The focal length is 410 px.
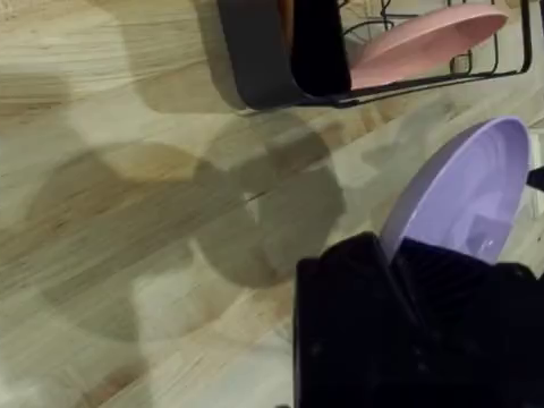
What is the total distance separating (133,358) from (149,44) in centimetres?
26.8

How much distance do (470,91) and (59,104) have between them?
1.920 ft

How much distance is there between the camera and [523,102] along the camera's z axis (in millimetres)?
744

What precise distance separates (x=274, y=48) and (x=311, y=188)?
0.647 ft

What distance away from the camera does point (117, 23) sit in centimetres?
34.1

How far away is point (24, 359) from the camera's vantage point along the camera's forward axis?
1.019 ft

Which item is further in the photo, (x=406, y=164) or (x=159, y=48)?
(x=406, y=164)

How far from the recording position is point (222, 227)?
0.402 m

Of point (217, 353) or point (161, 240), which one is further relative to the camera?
point (217, 353)

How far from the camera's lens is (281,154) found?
439mm

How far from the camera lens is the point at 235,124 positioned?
1.329 feet

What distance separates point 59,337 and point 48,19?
0.784ft

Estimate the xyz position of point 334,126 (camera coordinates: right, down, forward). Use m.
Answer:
(0.074, -0.091, 0.480)

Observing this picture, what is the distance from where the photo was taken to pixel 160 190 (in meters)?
0.365

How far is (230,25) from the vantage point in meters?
0.342

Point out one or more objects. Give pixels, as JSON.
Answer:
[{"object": "plate", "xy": [461, 186]}]

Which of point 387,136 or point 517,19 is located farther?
point 517,19

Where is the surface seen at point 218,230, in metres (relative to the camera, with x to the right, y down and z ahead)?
(-0.052, 0.026, 0.399)
